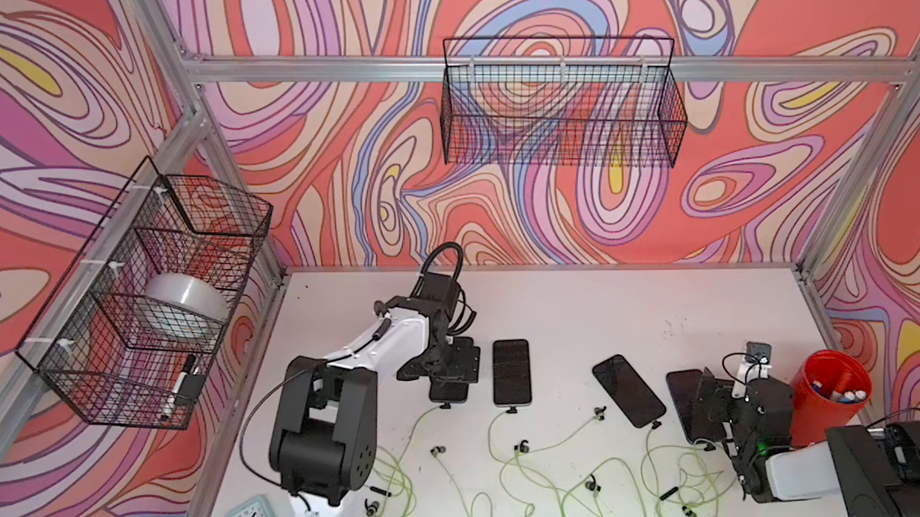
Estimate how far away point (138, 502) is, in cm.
82.3
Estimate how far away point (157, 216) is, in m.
0.82
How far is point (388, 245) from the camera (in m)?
1.22
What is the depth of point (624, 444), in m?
0.96
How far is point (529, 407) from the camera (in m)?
1.00
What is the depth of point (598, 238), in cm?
121.5
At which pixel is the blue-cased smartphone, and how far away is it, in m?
(683, 385), 1.037 m
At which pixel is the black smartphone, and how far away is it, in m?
(639, 404), 1.016 m
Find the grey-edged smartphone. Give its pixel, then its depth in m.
(510, 356), 1.075 m
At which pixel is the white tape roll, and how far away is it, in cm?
(185, 293), 75.2 cm
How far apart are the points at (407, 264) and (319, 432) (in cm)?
72.1
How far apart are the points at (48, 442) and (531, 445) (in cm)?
66.1
